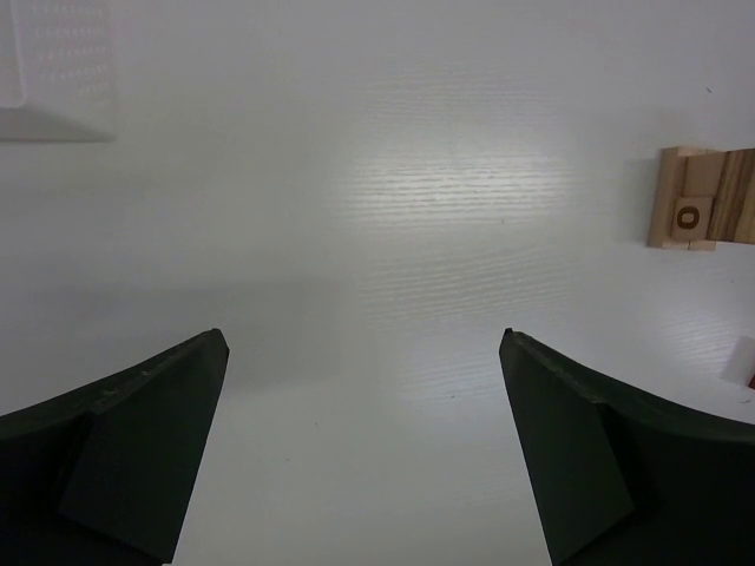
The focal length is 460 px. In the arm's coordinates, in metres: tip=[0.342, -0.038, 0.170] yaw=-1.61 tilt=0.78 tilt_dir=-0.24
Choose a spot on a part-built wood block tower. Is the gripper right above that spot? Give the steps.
Part-built wood block tower: at (706, 185)
Spot straight below the gripper: (322, 284)
Gap right in the image ≈ 0.264 m
Gap up in the image ≈ 0.066 m
Image right, in the arm's axes = (cos(yaw), sin(yaw)) = (cos(-1.61), sin(-1.61)) = (-0.039, -0.999)
Image up, in the arm's axes = (-sin(yaw), cos(yaw)) = (0.999, -0.039)
Move = gap right × image right + gap up × image up = 0.264 × (-0.039, -0.999) + 0.066 × (0.999, -0.039) = (0.056, -0.266) m
Target = tip + move = (0.342, -0.038) + (0.056, -0.266) = (0.398, -0.304) m
Distance to move = √(0.056² + (-0.266)²) = 0.272 m
Lined up (within 0.02 m)? 0.272 ≥ 0.02, so no
